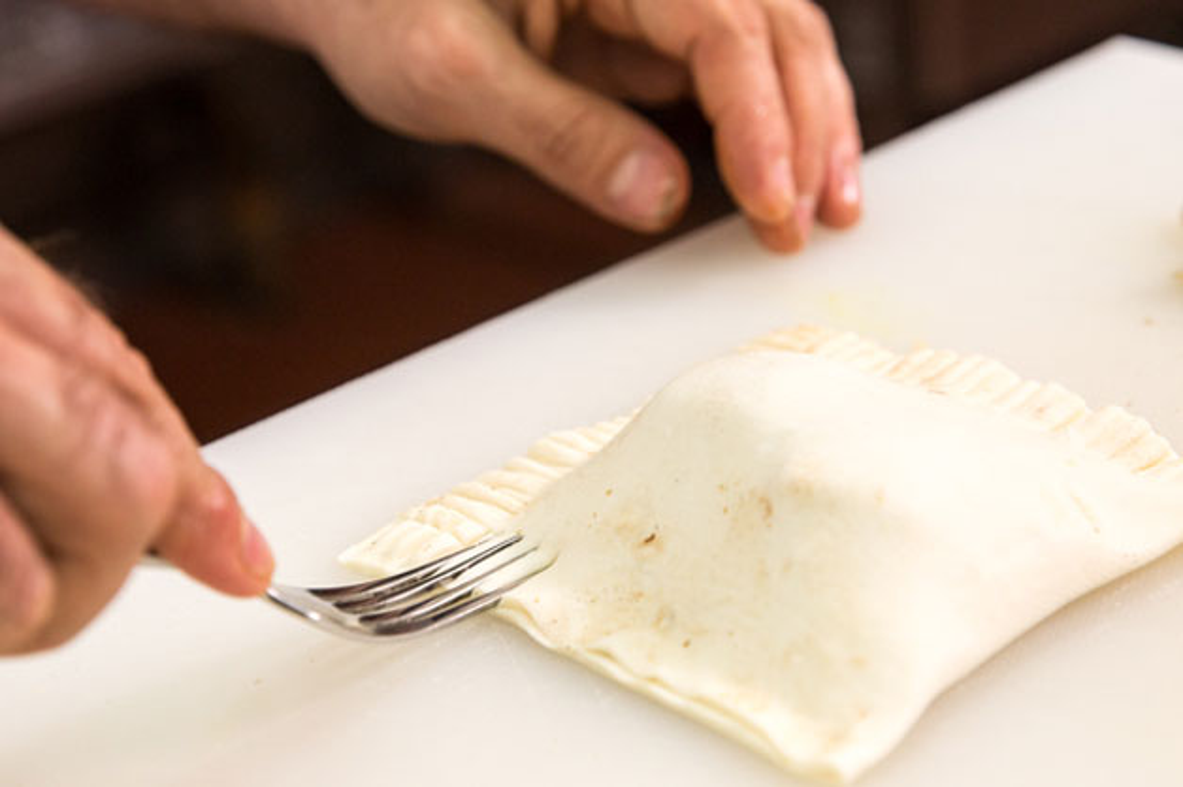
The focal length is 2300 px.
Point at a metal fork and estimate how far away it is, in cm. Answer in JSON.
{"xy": [415, 590], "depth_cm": 62.4}
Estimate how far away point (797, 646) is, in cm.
58.8
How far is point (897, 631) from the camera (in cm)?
58.2
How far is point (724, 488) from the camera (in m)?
0.618
